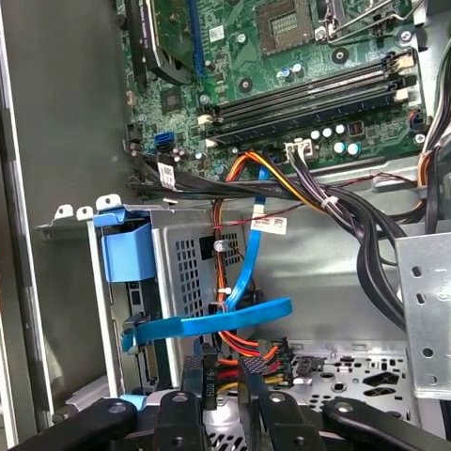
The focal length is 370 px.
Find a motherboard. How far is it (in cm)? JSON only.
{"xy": [315, 79], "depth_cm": 27.9}
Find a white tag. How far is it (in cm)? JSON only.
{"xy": [166, 171], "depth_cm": 26.5}
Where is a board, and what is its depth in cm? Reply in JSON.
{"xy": [166, 108], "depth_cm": 34.5}
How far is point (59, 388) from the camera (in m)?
0.231
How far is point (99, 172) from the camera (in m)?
0.312
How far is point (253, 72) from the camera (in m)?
0.308
